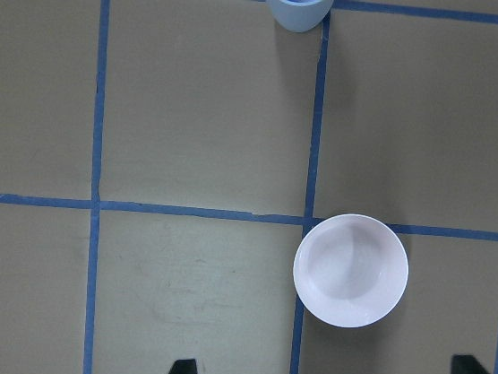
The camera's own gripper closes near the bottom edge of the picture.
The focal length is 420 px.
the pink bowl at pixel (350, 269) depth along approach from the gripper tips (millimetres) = 311
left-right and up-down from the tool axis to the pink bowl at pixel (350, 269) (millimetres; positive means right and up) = 55, -38
